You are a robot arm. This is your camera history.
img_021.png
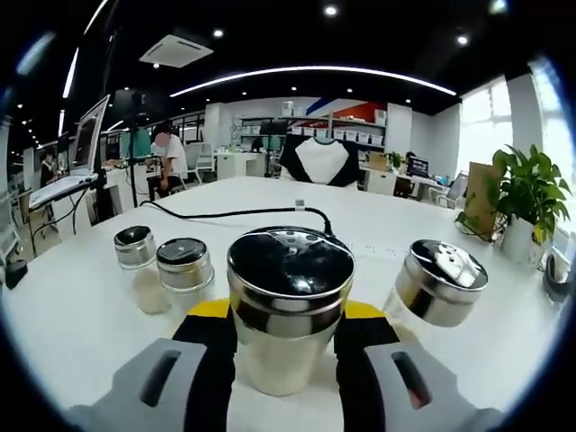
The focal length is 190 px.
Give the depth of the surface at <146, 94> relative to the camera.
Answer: 1.13 meters
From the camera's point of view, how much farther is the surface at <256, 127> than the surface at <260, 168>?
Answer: 1.07 meters
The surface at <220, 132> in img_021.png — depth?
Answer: 5.60 meters
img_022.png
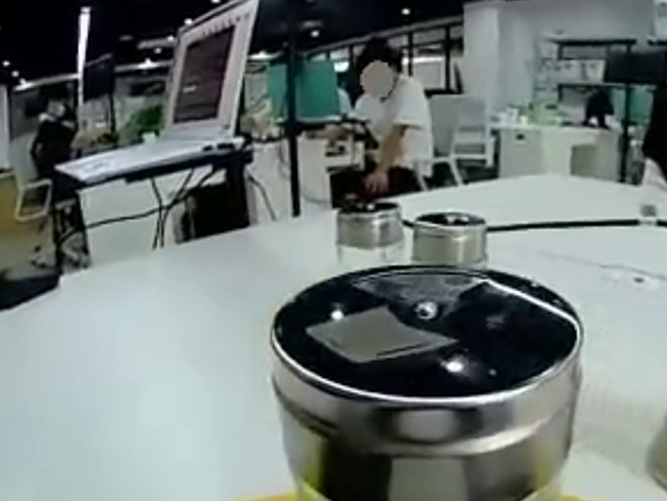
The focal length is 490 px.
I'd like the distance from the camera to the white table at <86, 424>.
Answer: 0.26 meters
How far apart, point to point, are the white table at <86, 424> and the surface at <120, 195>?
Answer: 1.94 meters
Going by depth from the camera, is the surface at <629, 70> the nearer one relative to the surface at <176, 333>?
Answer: no
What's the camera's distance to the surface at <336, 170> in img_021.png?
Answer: 1.05 meters
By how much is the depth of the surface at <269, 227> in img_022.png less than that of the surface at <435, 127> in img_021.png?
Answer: 2.68 meters
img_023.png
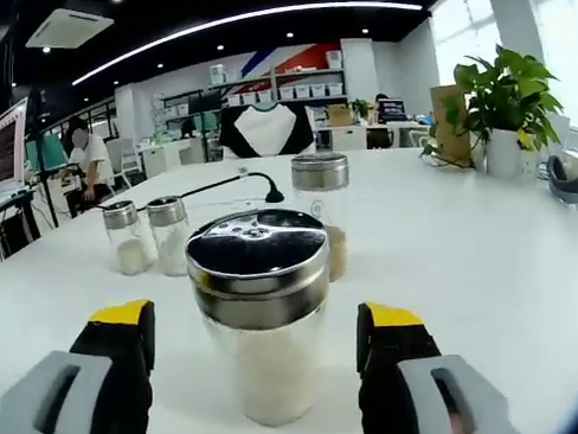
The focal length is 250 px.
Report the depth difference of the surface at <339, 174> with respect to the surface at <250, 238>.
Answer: 0.13 meters
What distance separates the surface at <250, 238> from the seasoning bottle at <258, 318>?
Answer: 0.03 meters
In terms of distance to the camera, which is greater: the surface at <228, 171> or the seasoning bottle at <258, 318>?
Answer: the surface at <228, 171>
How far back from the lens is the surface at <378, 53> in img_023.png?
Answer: 4.21 meters
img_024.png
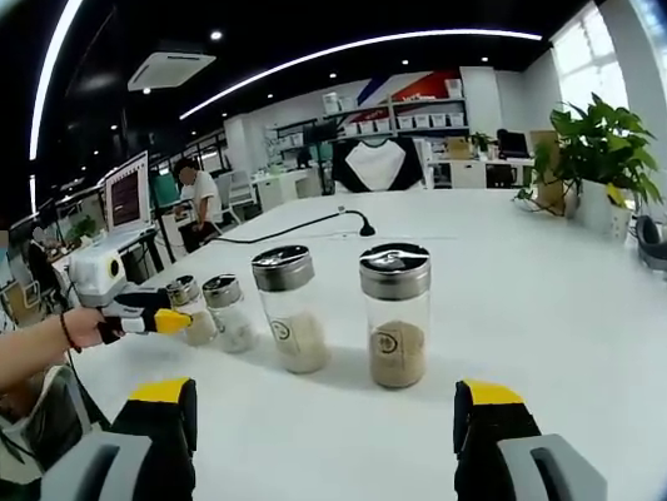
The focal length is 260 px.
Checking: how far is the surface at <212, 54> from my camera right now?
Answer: 2.28 meters
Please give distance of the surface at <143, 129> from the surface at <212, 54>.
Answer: 1.59 meters
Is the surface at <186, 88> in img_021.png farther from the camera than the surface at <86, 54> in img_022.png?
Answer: no
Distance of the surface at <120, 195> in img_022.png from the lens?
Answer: 2.00 meters
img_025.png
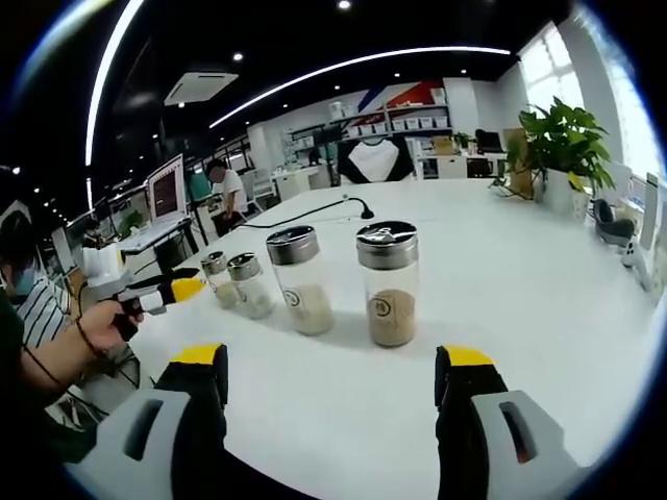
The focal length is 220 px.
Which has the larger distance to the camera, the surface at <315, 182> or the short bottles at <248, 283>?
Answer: the surface at <315, 182>
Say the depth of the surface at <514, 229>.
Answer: 0.37 meters
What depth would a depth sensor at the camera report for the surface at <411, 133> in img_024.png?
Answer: 4.43 meters
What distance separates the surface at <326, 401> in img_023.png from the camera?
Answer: 0.13 meters
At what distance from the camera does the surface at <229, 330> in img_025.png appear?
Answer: 0.28 meters
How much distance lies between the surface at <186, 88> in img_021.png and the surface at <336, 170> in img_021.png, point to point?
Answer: 4.75 meters
